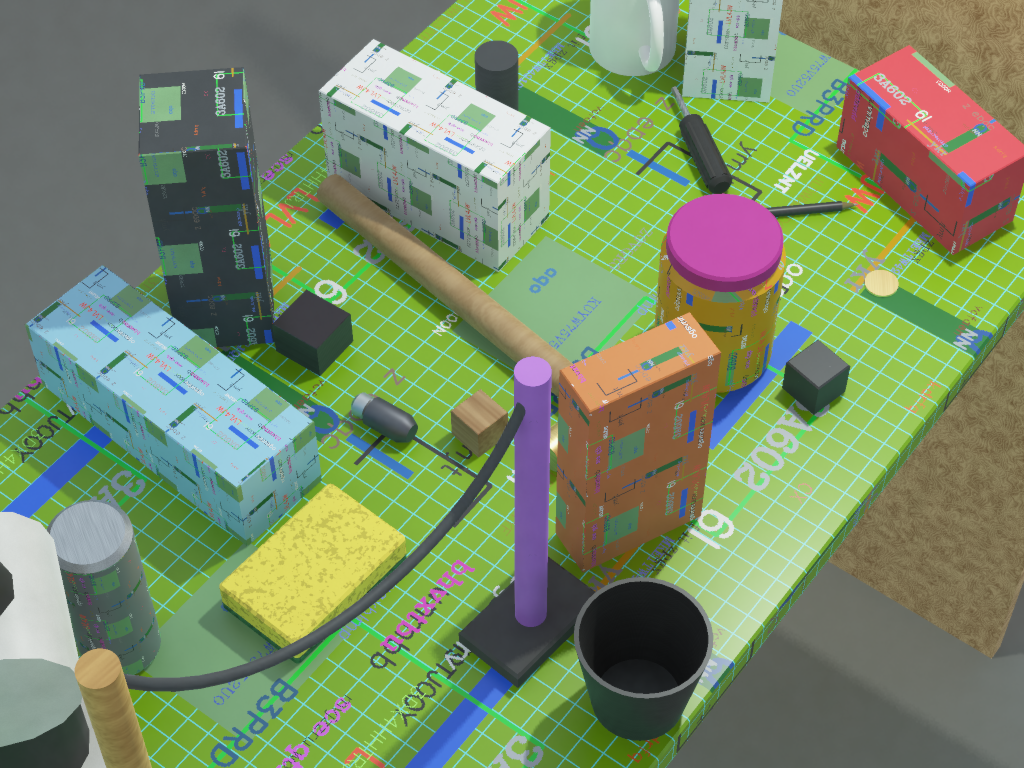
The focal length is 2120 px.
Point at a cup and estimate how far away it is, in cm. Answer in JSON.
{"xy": [642, 654], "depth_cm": 136.2}
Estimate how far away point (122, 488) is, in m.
1.452
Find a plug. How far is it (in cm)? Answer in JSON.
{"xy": [384, 417], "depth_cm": 146.2}
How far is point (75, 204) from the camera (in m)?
2.773
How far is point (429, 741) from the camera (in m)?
1.334
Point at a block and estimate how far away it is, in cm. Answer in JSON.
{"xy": [313, 332], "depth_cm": 149.3}
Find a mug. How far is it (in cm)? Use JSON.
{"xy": [633, 34], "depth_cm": 165.6}
